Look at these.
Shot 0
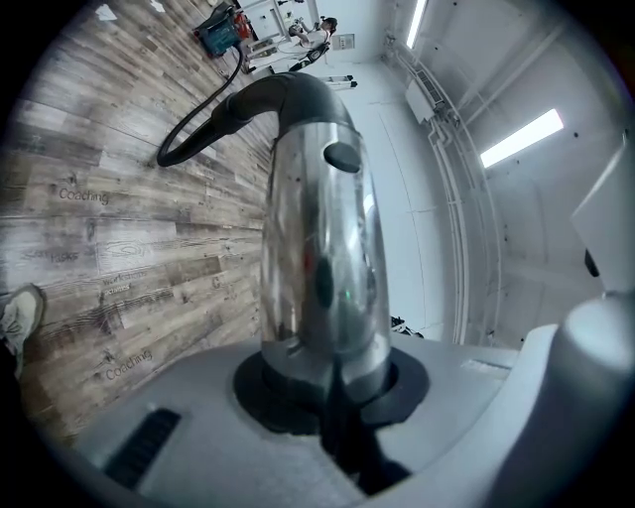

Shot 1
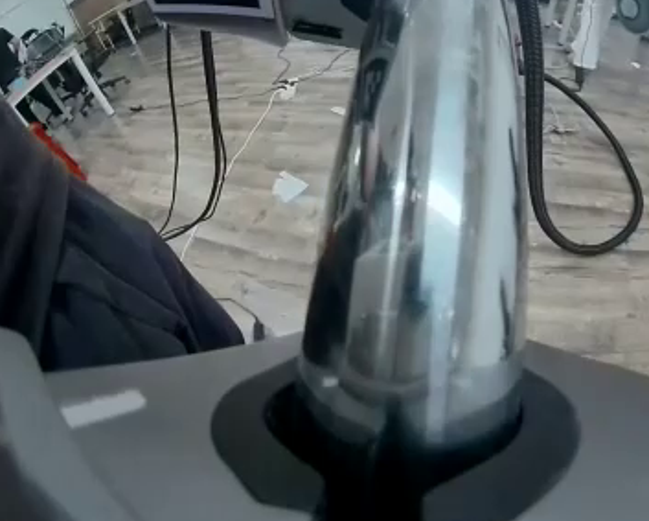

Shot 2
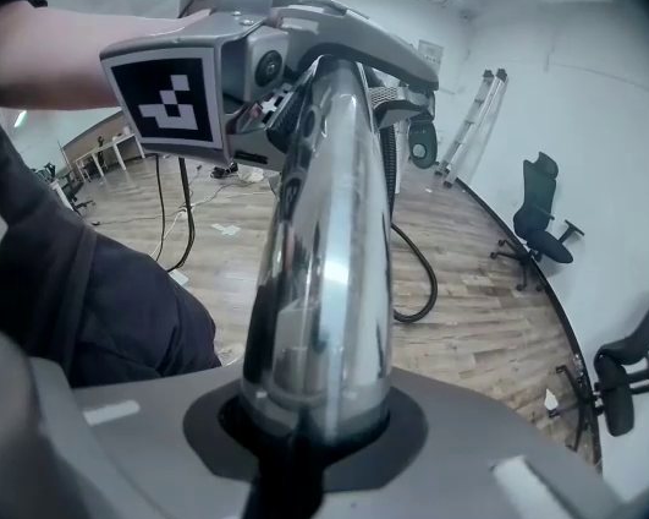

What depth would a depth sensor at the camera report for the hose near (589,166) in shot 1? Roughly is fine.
~84 cm
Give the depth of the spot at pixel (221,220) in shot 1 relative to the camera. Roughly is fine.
~126 cm
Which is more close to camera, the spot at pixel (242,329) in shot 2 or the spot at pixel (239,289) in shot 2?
the spot at pixel (242,329) in shot 2
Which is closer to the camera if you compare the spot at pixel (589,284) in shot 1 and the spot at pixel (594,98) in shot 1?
the spot at pixel (589,284) in shot 1
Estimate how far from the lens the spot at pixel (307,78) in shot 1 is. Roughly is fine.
~167 cm
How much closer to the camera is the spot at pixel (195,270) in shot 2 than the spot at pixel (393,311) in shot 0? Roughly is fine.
170 cm
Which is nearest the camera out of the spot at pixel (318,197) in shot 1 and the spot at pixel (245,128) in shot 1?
the spot at pixel (318,197) in shot 1
